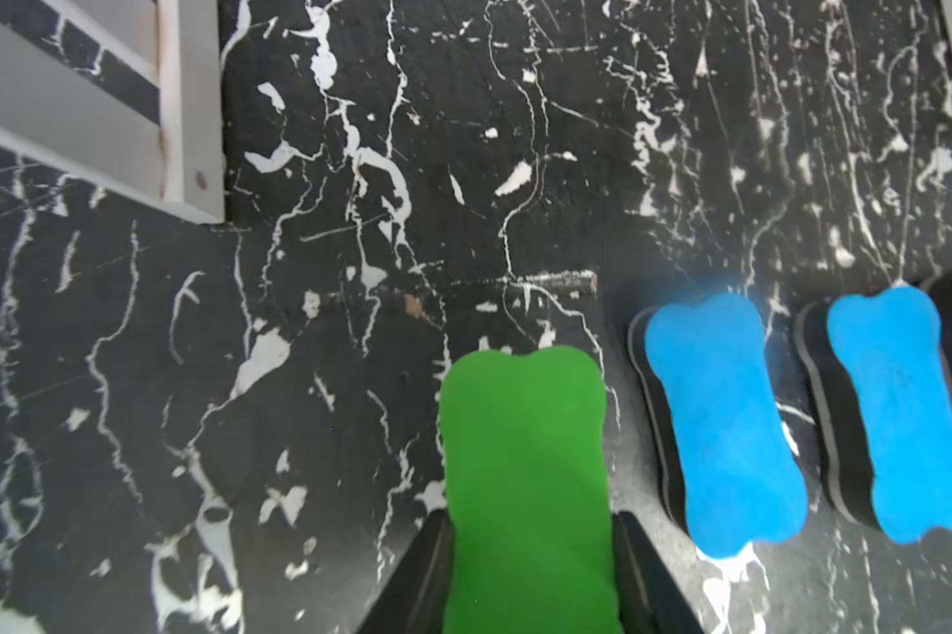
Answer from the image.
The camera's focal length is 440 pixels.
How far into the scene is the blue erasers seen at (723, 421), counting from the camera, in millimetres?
About 131 millimetres.

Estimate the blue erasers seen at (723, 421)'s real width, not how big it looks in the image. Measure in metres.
About 0.039 metres.

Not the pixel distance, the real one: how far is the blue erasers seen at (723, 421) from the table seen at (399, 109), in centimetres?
About 14.1 centimetres.

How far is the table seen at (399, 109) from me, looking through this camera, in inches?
About 5.9 inches.

